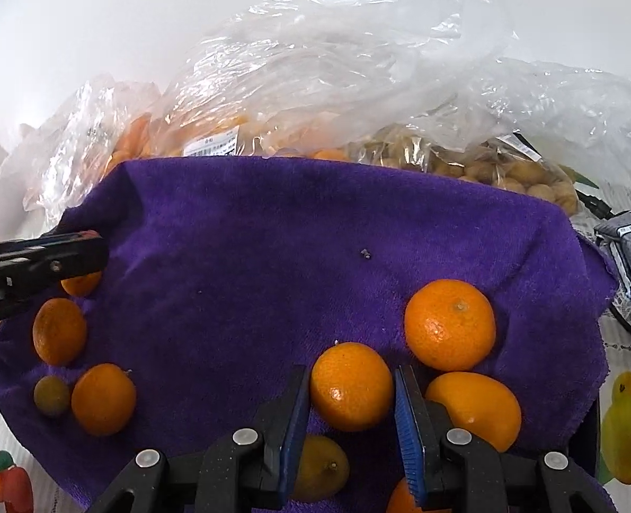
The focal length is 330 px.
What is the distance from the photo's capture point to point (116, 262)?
203 millimetres

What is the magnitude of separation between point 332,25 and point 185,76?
0.13 meters

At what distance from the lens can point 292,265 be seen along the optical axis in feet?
0.58

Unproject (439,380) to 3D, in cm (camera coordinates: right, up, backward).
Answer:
(4.5, -4.5, -10.7)

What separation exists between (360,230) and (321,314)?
5.8 centimetres

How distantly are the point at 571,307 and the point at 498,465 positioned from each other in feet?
0.31

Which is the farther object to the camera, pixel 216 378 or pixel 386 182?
pixel 386 182

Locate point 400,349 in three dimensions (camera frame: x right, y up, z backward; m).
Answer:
(0.037, -0.040, -0.135)

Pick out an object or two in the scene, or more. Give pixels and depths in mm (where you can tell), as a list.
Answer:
- orange mandarin (350,386): 100 mm
- tablecloth (1,472)

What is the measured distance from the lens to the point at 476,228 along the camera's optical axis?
0.521 ft

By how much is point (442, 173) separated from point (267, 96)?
0.448 feet

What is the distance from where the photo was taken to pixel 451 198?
0.16 meters

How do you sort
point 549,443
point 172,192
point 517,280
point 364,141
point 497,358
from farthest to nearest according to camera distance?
point 172,192, point 364,141, point 517,280, point 497,358, point 549,443

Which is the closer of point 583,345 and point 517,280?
point 583,345

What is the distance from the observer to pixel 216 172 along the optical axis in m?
0.21

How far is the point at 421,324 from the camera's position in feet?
0.40

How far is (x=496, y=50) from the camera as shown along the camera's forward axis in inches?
5.79

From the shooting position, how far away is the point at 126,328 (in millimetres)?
163
